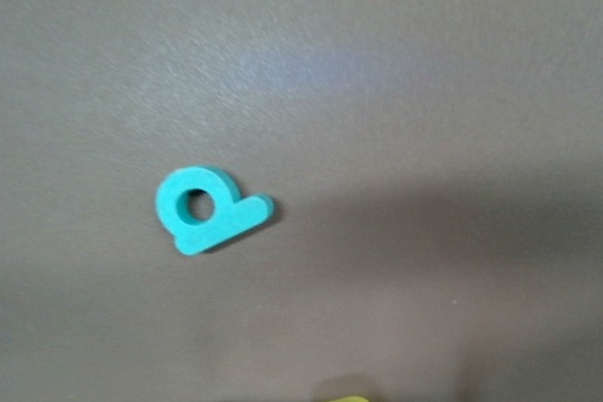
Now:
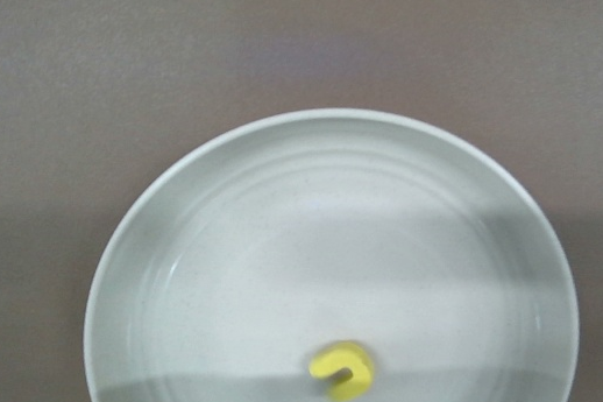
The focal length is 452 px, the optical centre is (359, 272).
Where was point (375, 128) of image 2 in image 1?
out of view
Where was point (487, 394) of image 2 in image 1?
out of view
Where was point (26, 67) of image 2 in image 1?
out of view
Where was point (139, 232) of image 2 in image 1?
out of view
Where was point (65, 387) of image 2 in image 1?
out of view
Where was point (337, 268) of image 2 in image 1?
out of view
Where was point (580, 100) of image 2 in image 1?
out of view
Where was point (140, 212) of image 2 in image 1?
out of view
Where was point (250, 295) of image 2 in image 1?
out of view
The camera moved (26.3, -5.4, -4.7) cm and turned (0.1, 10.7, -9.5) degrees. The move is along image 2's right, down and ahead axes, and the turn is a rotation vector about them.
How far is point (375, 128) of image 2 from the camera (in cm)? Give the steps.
Match in image 1: out of view, so can't triangulate
Depth by eye ≈ 16.3 cm
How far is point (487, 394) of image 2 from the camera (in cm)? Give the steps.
Match in image 1: out of view, so can't triangulate
Depth by eye ≈ 20.9 cm
